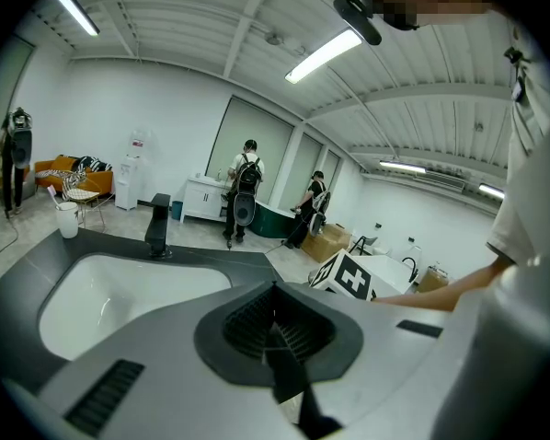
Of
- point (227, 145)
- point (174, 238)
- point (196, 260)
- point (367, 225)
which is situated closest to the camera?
point (196, 260)

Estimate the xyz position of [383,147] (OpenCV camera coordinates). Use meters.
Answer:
(2.584, -1.676, 2.563)

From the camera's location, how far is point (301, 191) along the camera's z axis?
3581 mm

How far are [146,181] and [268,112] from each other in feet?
9.175

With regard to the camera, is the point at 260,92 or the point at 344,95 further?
the point at 260,92

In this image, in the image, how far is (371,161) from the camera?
359.3cm

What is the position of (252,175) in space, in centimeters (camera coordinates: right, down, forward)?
(-30.8, -61.3, 183.4)

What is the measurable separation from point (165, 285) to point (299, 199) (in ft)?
11.665

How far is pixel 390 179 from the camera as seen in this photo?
337.7 centimetres

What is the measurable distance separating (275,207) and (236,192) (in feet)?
4.801

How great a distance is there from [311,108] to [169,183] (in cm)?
319.8

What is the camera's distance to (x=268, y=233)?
9.222 ft

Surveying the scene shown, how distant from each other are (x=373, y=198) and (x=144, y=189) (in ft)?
19.800

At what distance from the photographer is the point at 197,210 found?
83.60 inches

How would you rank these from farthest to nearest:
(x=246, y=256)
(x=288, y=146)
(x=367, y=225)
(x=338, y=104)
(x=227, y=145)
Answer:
1. (x=367, y=225)
2. (x=288, y=146)
3. (x=227, y=145)
4. (x=338, y=104)
5. (x=246, y=256)

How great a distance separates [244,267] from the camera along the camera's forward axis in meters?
0.460

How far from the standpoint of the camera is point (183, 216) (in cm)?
205.5

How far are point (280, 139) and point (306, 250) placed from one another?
2.480m

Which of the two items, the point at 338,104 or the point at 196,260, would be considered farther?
the point at 338,104

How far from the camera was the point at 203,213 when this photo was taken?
218.6 centimetres

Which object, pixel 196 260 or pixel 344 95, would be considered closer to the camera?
pixel 196 260

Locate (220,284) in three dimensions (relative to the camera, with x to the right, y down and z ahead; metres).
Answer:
(-0.159, 0.191, 0.371)

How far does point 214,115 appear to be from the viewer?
2084mm
